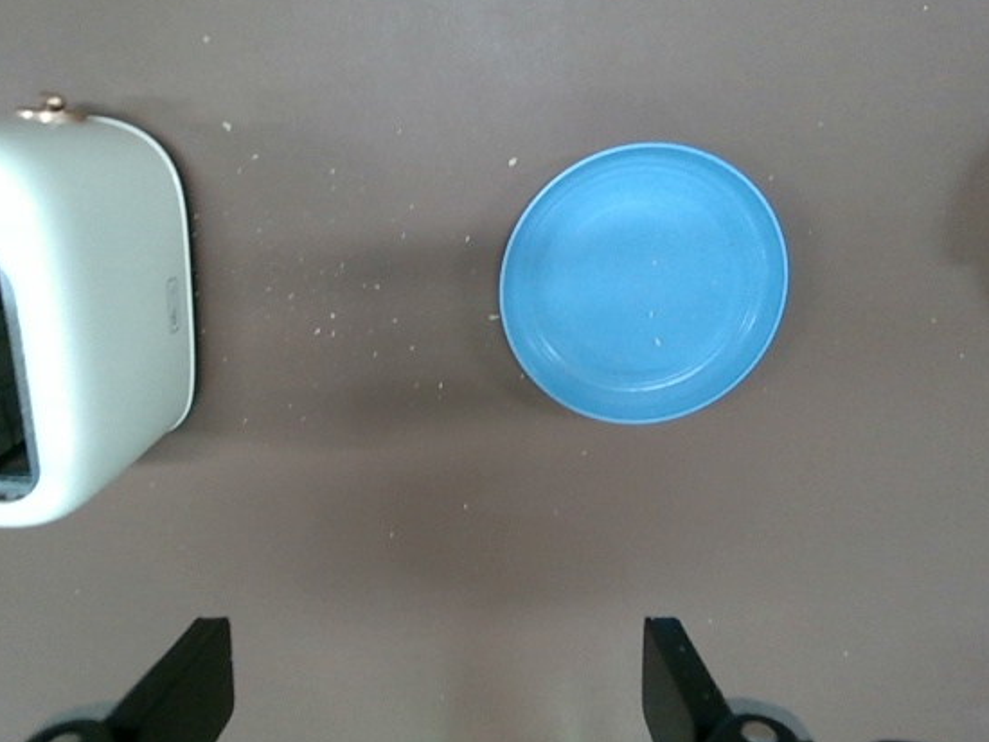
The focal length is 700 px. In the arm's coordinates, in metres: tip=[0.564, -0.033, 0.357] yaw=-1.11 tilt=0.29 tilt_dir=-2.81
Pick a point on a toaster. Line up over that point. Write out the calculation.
Toaster: pixel (49, 245)
Going straight down, the gripper lands at: (488, 267)
Error right in the picture: about -0.215 m
Error up in the picture: about 0.051 m
Picture right, in the arm's axes = (cos(yaw), sin(yaw)) = (cos(-1.11), sin(-1.11)) = (0.445, -0.896)
Picture up, in the arm's axes = (-sin(yaw), cos(yaw)) = (0.896, 0.445)
Move = error right * picture right + error up * picture up = -0.215 * (0.445, -0.896) + 0.051 * (0.896, 0.445) = (-0.050, 0.215) m
New position = tip + move = (0.564, -0.033) + (-0.050, 0.215) = (0.514, 0.182) m
Length of the move = sqrt((-0.050)^2 + 0.215^2) = 0.221 m
Lined up before the move (within 0.02 m)? 0.221 >= 0.02, so no
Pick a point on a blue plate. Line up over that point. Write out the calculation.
Blue plate: pixel (644, 288)
Going straight down, the gripper lands at: (488, 267)
Error right in the picture: about 0.112 m
Error up in the picture: about -0.014 m
Picture right, in the arm's axes = (cos(yaw), sin(yaw)) = (cos(-1.11), sin(-1.11)) = (0.445, -0.896)
Picture up, in the arm's axes = (-sin(yaw), cos(yaw)) = (0.896, 0.445)
Move = error right * picture right + error up * picture up = 0.112 * (0.445, -0.896) + (-0.014) * (0.896, 0.445) = (0.037, -0.107) m
New position = tip + move = (0.564, -0.033) + (0.037, -0.107) = (0.601, -0.140) m
Length of the move = sqrt(0.037^2 + (-0.107)^2) = 0.113 m
Lined up before the move (within 0.02 m)? 0.113 >= 0.02, so no
